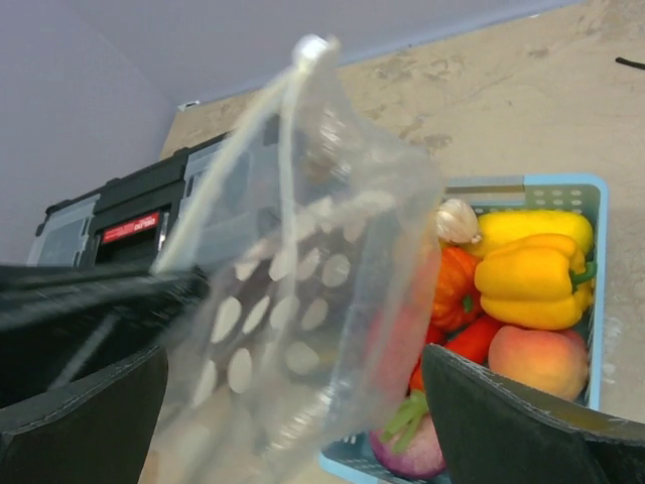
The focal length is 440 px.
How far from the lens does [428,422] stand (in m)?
0.377

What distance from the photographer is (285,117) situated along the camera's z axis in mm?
169

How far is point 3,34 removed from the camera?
2.190 ft

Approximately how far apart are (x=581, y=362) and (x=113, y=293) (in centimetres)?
34.3

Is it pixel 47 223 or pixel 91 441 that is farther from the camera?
pixel 47 223

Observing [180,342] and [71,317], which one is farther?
[180,342]

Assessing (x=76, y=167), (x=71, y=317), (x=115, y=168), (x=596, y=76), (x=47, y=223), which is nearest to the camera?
(x=71, y=317)

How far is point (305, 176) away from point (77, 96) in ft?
2.545

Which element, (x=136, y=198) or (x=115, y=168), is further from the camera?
(x=115, y=168)

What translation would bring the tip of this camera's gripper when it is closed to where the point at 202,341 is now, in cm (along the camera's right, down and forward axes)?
(-3.9, 0.4, 3.4)

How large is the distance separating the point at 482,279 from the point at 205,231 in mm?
289

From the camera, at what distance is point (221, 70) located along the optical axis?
2.741 ft

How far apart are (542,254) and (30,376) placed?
13.74 inches

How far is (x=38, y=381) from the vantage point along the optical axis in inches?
5.78

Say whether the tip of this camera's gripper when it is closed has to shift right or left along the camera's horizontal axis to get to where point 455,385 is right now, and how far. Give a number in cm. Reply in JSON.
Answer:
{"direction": "right", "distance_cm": 4.4}

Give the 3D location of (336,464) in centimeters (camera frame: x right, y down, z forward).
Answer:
(1.1, 19.4, 38.0)

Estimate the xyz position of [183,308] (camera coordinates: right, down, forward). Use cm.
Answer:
(-5.5, 2.6, 17.1)

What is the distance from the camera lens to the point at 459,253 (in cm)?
42.3

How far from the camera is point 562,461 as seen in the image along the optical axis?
0.068m

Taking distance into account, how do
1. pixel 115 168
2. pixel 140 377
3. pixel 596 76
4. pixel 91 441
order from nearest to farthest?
1. pixel 91 441
2. pixel 140 377
3. pixel 596 76
4. pixel 115 168

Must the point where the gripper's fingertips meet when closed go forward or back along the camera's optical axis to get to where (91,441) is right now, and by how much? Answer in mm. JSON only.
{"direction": "back", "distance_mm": 57}

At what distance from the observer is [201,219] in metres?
0.170

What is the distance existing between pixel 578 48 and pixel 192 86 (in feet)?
2.231

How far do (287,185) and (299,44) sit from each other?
0.652 metres

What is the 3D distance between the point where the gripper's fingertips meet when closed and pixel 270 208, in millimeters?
60

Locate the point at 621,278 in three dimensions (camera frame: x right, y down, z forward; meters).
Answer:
(0.275, 0.034, 0.417)

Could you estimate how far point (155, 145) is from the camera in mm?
916
